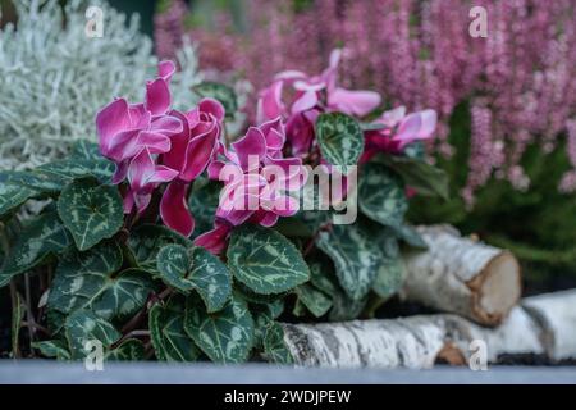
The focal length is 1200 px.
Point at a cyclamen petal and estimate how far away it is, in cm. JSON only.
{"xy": [200, 154], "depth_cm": 76.9}
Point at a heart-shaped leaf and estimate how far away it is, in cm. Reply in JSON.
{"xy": [99, 285], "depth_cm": 77.2}
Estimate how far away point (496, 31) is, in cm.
109.5
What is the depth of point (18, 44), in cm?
102.6
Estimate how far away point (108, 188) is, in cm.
77.0
